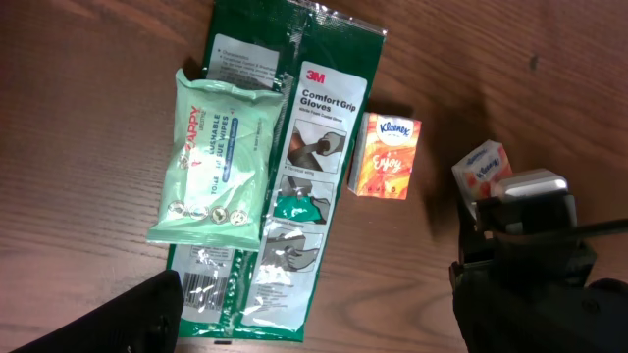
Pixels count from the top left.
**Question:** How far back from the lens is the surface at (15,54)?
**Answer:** 213 millimetres

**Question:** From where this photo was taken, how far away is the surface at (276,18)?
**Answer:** 245 millimetres

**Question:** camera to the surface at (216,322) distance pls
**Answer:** 282 millimetres

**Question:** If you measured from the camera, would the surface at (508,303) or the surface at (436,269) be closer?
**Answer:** the surface at (508,303)

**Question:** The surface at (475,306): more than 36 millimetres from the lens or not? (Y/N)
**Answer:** Y

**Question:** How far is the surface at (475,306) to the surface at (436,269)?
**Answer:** 300 millimetres

